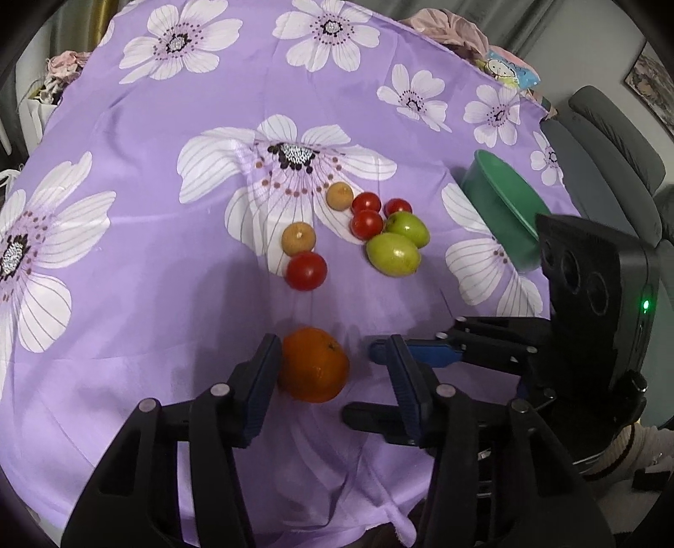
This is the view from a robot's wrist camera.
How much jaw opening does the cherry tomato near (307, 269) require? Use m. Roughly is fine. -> roughly 0.03 m
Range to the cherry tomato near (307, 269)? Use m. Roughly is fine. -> roughly 0.17 m
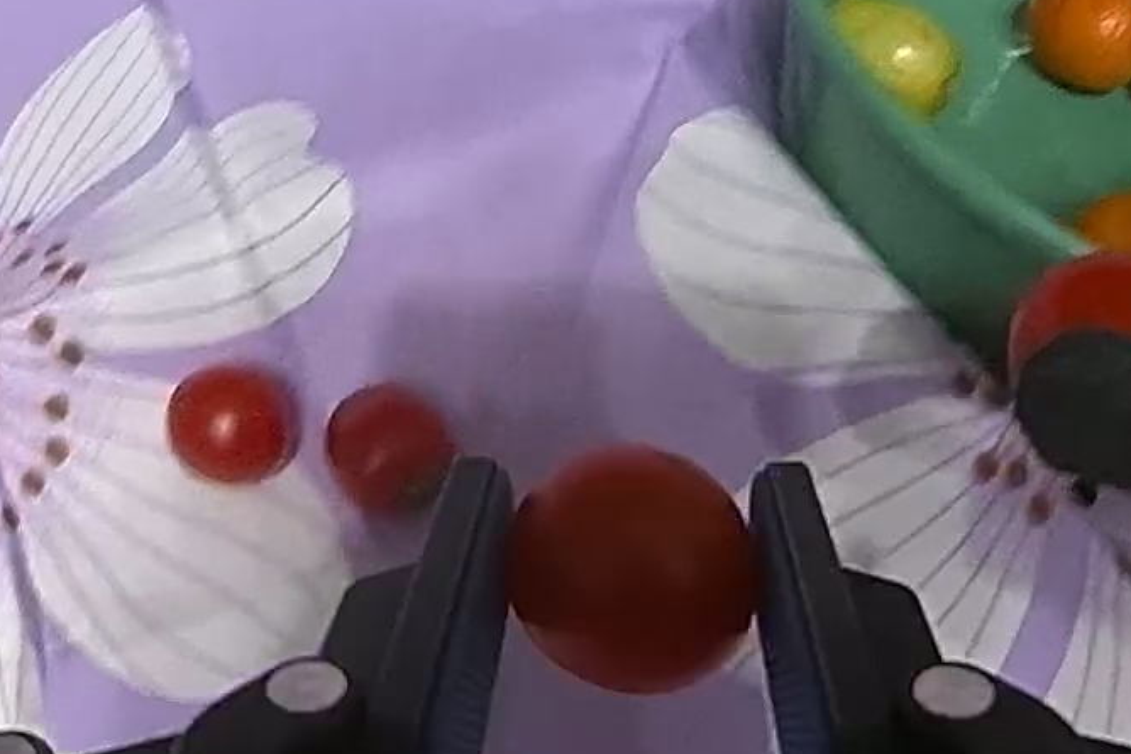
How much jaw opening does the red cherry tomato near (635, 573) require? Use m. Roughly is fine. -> roughly 0.03 m
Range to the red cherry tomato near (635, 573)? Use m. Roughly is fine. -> roughly 0.11 m
